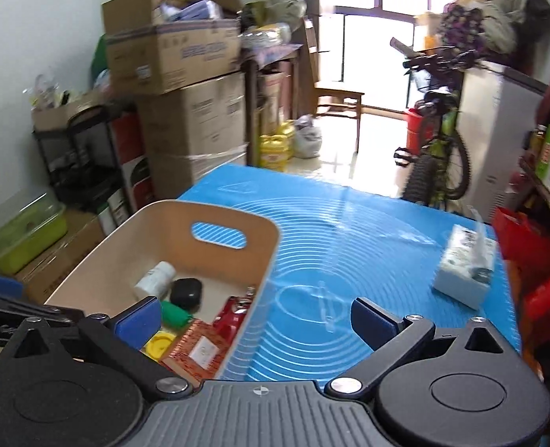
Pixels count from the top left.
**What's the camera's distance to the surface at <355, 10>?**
Approx. 234.9 centimetres

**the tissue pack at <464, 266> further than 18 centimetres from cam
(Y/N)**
Y

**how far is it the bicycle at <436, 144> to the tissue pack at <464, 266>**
Approx. 70.0 centimetres

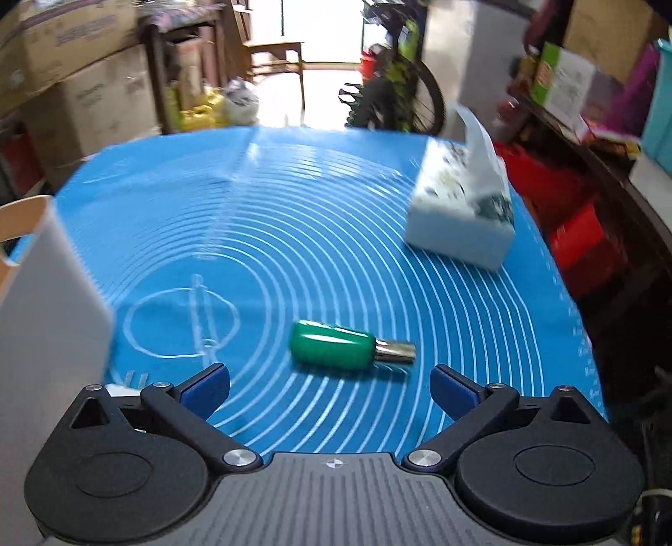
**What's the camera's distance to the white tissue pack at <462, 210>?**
Approx. 22.7 centimetres

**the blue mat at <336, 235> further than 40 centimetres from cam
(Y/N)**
N

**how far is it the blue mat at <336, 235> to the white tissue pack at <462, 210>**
Approx. 11.2 centimetres

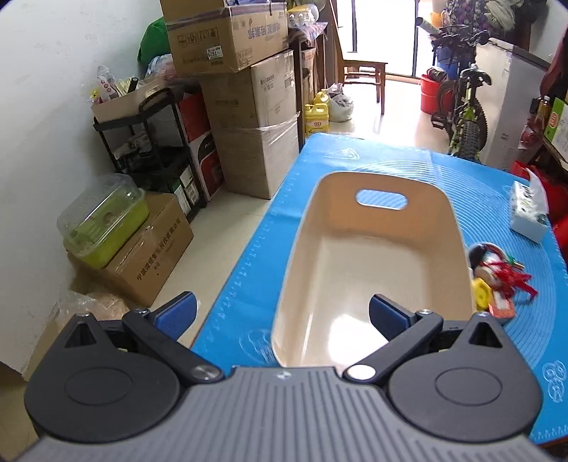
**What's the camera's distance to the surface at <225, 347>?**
Approx. 33.8 centimetres

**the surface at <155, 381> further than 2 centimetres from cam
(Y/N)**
Y

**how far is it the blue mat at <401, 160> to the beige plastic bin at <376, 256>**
Approx. 32.3 centimetres

